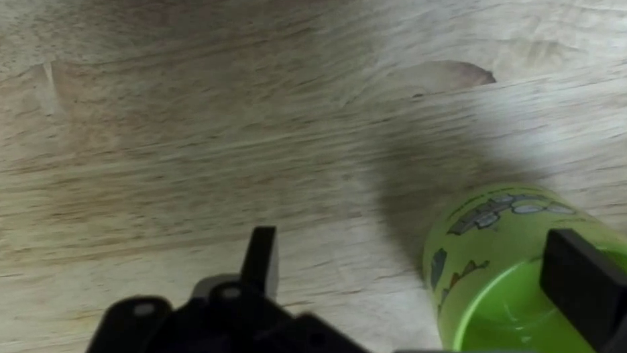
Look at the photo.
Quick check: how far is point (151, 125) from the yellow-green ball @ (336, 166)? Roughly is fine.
This image doesn't seem to have a yellow-green ball in it.

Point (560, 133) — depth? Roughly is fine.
241 mm.

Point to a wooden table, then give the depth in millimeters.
(157, 178), 267 mm

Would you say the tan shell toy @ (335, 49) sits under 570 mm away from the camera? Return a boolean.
I'd need a view that shows the tan shell toy, and this one doesn't.

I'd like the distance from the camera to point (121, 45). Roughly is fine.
255 mm.

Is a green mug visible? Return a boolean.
True

